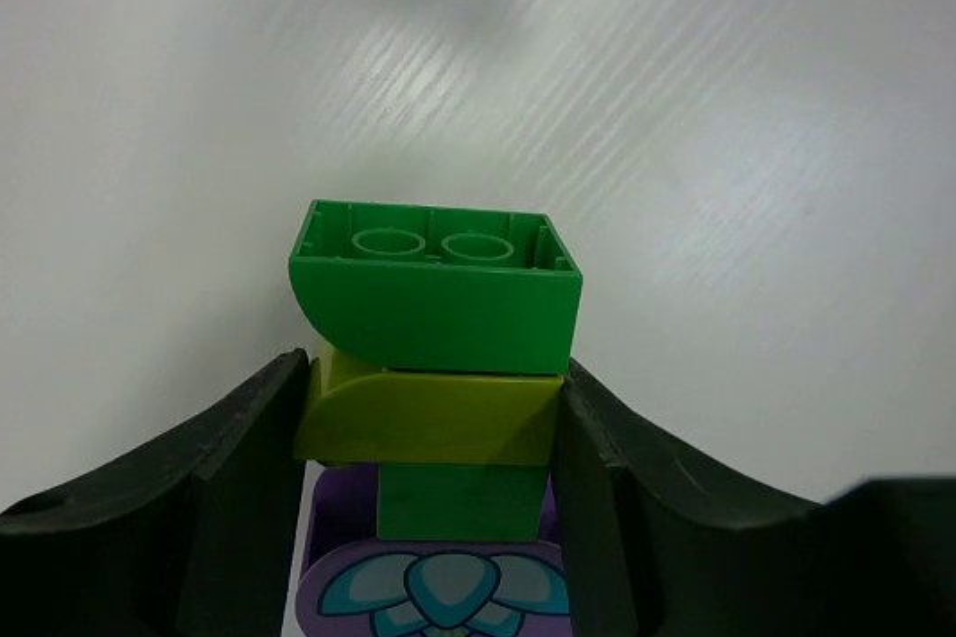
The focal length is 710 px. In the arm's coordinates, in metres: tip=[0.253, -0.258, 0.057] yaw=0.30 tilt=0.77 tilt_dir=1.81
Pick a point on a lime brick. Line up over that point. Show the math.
Lime brick: pixel (427, 413)
Where the gripper would land: (428, 371)
Error right in the picture ~ -0.001 m
Error up in the picture ~ -0.002 m
Picture right, in the arm's axes = (cos(yaw), sin(yaw)) = (cos(0.30), sin(0.30)) = (0.955, 0.296)
Picture up, in the arm's axes = (-sin(yaw), cos(yaw)) = (-0.296, 0.955)
Move = error right * picture right + error up * picture up = -0.001 * (0.955, 0.296) + (-0.002) * (-0.296, 0.955) = (0.000, -0.002) m
Goal = tip + move = (0.253, -0.258) + (0.000, -0.002) = (0.253, -0.260) m
Length of the move = sqrt(0.000**2 + (-0.002)**2) = 0.002 m
Already lined up (within 0.02 m)? 0.002 < 0.02, so yes
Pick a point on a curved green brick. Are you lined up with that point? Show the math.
Curved green brick: pixel (433, 284)
Where the gripper would land: (428, 371)
Error right in the picture ~ 0.000 m
Error up in the picture ~ 0.022 m
Picture right, in the arm's axes = (cos(yaw), sin(yaw)) = (cos(0.30), sin(0.30)) = (0.955, 0.296)
Picture up, in the arm's axes = (-sin(yaw), cos(yaw)) = (-0.296, 0.955)
Move = error right * picture right + error up * picture up = 0.000 * (0.955, 0.296) + 0.022 * (-0.296, 0.955) = (-0.007, 0.021) m
Goal = tip + move = (0.253, -0.258) + (-0.007, 0.021) = (0.246, -0.237) m
Length of the move = sqrt((-0.007)**2 + 0.021**2) = 0.022 m
Lined up (within 0.02 m)? 0.022 >= 0.02, so no
